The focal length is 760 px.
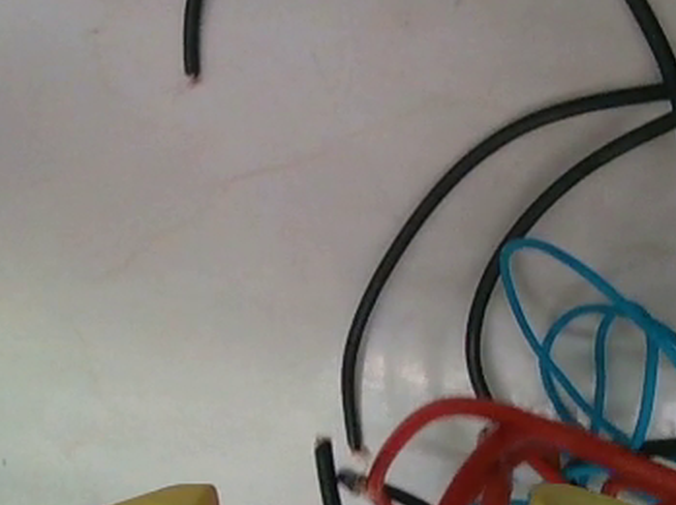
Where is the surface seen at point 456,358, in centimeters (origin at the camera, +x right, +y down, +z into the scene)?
(2.7, 2.4, 17.1)

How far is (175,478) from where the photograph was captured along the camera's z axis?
211 mm

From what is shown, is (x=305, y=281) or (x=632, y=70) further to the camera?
(x=305, y=281)

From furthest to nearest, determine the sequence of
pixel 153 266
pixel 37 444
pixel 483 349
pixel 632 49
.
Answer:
pixel 37 444 > pixel 153 266 > pixel 483 349 > pixel 632 49

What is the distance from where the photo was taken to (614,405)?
162mm

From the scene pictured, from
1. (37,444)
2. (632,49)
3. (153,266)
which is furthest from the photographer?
(37,444)

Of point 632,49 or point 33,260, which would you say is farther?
point 33,260

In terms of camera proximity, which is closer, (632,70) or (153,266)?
(632,70)

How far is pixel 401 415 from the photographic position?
7.10 inches

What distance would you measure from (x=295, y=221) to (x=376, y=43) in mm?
44

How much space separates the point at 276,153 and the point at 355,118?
0.020m

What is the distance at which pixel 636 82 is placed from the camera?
140mm

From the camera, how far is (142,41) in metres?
0.169

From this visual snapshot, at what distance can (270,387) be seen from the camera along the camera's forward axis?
19.0cm

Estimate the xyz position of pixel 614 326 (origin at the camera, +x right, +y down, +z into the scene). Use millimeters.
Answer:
(58, 15, 157)

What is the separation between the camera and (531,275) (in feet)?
0.520

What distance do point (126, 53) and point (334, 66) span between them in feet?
0.160

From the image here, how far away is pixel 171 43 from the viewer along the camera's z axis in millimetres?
167

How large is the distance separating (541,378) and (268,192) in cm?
7.3

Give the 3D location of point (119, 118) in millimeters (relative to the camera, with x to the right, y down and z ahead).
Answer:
(-51, -31, 178)

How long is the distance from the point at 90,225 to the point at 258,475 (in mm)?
77

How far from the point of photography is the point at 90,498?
0.734 ft

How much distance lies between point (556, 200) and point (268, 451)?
3.90 inches
